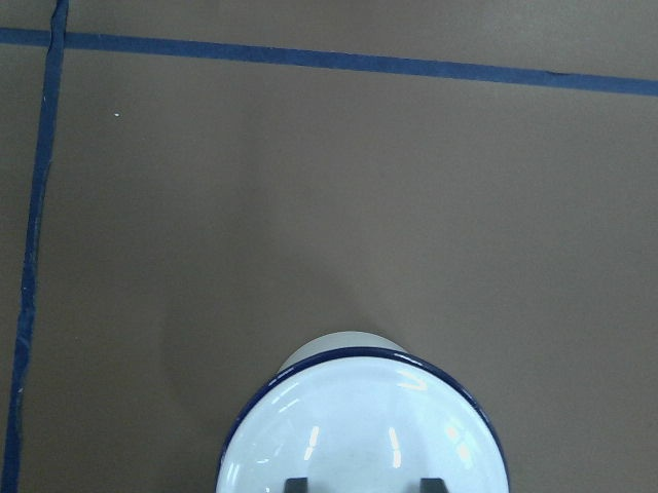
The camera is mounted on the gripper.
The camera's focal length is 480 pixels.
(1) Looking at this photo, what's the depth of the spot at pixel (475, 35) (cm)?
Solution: That's 28.9 cm.
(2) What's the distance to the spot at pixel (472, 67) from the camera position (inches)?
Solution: Close to 11.4 in.
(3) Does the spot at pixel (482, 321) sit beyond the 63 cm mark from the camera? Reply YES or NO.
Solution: NO.
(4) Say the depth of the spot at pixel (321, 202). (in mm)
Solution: Estimated at 283 mm.
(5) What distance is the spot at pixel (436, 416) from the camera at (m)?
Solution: 0.166 m, roughly.
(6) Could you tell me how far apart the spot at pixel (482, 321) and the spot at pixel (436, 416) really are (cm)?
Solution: They're about 12.9 cm apart.
